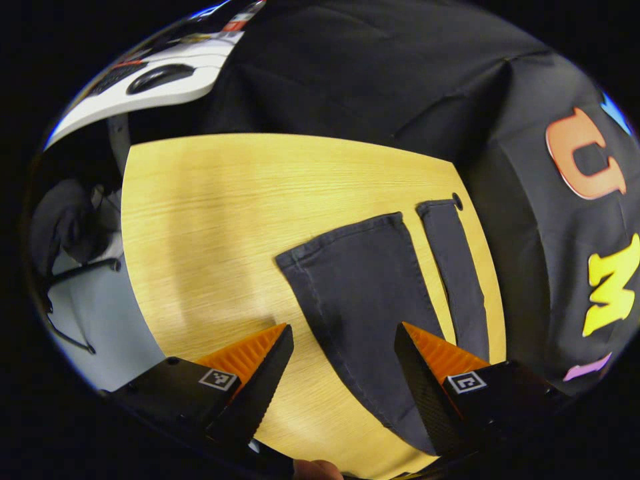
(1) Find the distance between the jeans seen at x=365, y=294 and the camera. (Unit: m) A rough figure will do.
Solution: 0.22 meters
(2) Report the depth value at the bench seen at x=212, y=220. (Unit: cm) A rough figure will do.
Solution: 17 centimeters
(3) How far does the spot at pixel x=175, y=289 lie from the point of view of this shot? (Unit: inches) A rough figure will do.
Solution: 5 inches
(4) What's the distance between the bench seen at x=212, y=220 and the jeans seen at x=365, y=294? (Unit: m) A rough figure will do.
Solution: 0.17 meters
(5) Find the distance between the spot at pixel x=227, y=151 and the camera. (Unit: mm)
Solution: 194 millimeters
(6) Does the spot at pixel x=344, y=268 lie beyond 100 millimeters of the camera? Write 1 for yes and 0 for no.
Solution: 1
